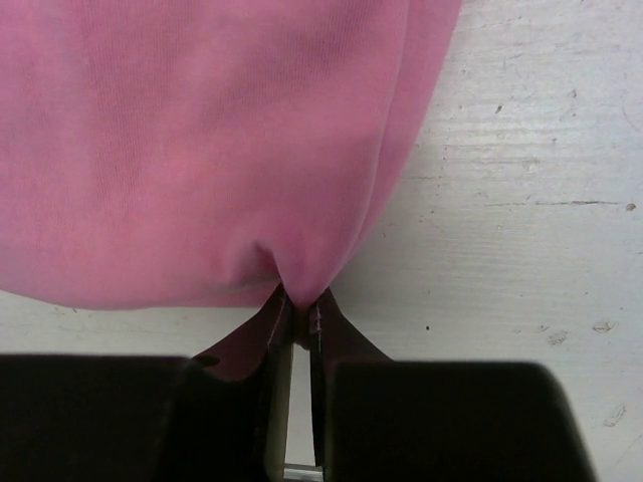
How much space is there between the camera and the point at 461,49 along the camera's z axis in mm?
104

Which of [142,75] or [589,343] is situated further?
[589,343]

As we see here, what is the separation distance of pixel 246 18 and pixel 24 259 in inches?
4.83

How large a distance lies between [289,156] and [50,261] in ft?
0.338

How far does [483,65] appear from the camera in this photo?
106 mm

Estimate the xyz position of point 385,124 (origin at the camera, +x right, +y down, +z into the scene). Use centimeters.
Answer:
(1.8, -3.5, 11.0)

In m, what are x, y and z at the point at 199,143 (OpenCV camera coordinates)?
(-0.037, -0.032, 0.119)

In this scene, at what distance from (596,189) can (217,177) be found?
0.116m

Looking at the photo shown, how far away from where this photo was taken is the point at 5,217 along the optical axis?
0.142 m

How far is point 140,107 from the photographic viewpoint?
0.116 meters

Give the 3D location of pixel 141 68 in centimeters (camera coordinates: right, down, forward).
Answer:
(-5.1, -5.0, 11.0)

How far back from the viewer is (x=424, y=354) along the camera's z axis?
0.529ft

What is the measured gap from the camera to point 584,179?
0.383ft

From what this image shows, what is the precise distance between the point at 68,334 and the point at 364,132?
0.170 meters

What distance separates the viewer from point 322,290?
131mm

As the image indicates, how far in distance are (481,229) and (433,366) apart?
0.105 m

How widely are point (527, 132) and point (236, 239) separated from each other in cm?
9.5

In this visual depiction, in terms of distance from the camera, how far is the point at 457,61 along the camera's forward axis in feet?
0.348

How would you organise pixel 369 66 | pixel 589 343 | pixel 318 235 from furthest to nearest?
pixel 589 343 → pixel 318 235 → pixel 369 66

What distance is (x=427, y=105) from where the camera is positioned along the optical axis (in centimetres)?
10.9

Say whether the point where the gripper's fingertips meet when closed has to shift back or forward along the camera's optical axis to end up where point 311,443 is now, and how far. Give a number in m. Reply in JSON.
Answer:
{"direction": "forward", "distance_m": 0.054}

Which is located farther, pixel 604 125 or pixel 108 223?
pixel 108 223

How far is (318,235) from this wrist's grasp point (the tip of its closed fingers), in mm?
32

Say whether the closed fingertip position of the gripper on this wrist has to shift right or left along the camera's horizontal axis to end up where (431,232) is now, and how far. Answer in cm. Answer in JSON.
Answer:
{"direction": "right", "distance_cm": 4.3}

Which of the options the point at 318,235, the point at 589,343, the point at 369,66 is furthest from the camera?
the point at 589,343

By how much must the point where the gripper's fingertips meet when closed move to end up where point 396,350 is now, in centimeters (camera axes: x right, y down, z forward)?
(3.7, 2.6, 1.3)
